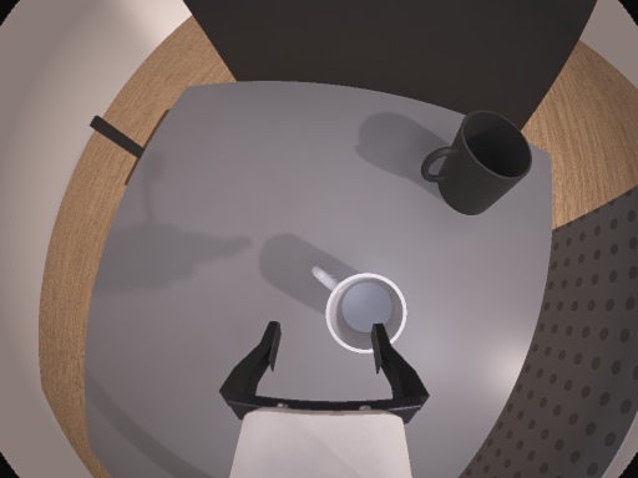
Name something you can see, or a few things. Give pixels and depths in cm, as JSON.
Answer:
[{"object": "mug", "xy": [361, 309], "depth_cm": 28.2}]

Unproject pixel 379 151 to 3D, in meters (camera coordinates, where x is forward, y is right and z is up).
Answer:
(0.331, 0.090, 0.131)

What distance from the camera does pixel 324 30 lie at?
39.7cm

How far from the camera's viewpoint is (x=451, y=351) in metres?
0.248

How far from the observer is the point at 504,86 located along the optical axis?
331 mm

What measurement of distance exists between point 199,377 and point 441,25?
0.761 m

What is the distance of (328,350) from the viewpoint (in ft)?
0.925

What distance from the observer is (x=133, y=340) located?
1.147 feet

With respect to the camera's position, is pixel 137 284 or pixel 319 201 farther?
pixel 137 284

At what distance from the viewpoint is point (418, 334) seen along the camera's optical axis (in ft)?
0.865

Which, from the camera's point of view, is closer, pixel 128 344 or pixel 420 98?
pixel 128 344

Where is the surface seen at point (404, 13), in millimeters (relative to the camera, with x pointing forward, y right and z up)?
(289, 164, 433)

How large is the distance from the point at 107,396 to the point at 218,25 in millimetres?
1024

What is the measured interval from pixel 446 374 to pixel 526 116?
22.96 inches

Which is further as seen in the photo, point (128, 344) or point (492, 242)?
point (128, 344)

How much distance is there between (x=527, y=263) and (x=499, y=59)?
1.309 ft

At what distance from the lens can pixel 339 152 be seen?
343 millimetres

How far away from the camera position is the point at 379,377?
26.0cm
